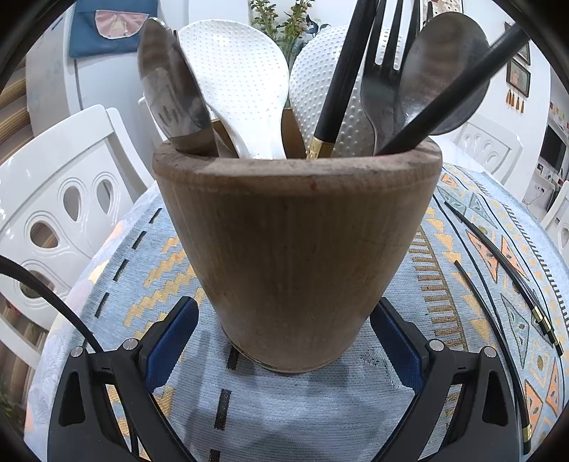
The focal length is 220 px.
Looking at this photo, what's the depth of the surface at (117,342)?
[1] 33.4 cm [2] 20.7 cm [3] 12.9 cm
Answer: [3]
So how far away from us is the surface at (132,184) in this picture?
[1] 7.9 cm [2] 36.2 cm [3] 16.9 cm [4] 77.7 cm
Answer: [2]
Could you estimate how far the surface at (329,410) is from the camera?
[1] 6.6 cm [2] 9.9 cm [3] 4.4 cm [4] 15.0 cm
Answer: [2]
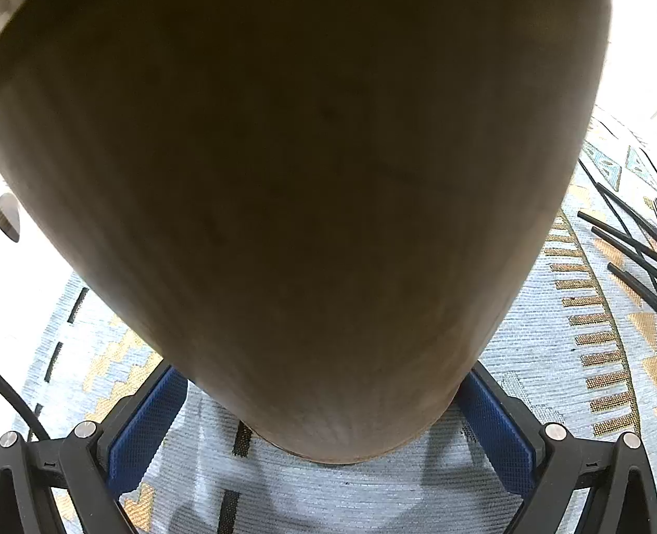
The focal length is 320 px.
Looking at this photo, what's the depth of the surface at (477,521)?
[1] 17.6 cm [2] 3.9 cm [3] 8.3 cm
Answer: [3]
So how far away from us is the surface at (53,297) in this picture?
[1] 27.2 cm [2] 11.9 cm [3] 18.0 cm [4] 7.9 cm
Answer: [3]
Could you estimate how far the surface at (49,360) is from the camera?
[1] 7.3 cm [2] 27.3 cm [3] 14.1 cm
Answer: [3]
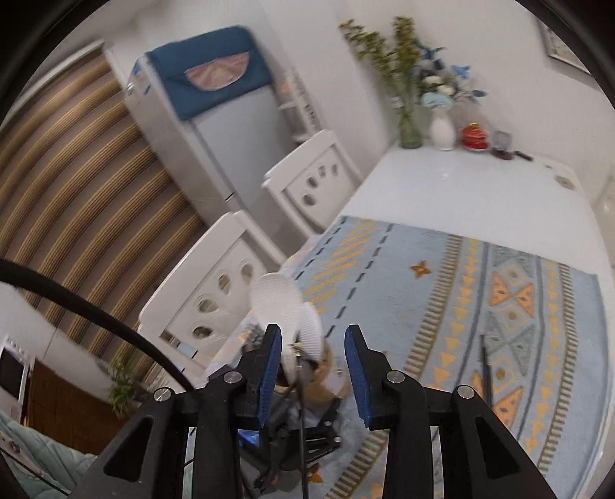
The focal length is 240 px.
Looking at this photo, what's the depth of the surface at (315,254)?
[1] 54.4 cm [2] 83.1 cm
Answer: [1]
So how far away from us is the surface at (379,332) in this picture?
[1] 36.6 cm [2] 22.9 cm
Answer: [1]
Could you estimate how far the surface at (229,105) is from the camera?
[1] 36.7 cm [2] 122.3 cm [3] 54.8 cm [4] 81.9 cm
Answer: [4]
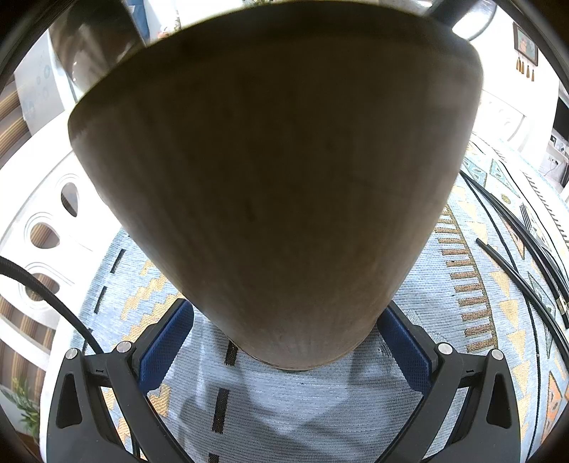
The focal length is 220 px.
Looking at this photo, what's the depth of the surface at (127,279)?
[1] 23.6 cm [2] 35.9 cm [3] 15.5 cm [4] 54.7 cm
Answer: [3]
So how far away from us is the surface at (136,372) in this picture?
[1] 13.0 cm [2] 8.8 cm [3] 19.2 cm [4] 6.0 cm
Answer: [4]
Could you estimate how far the surface at (426,344) is from the camera?
[1] 3.6 cm [2] 27.1 cm [3] 7.0 cm [4] 13.8 cm
Answer: [3]
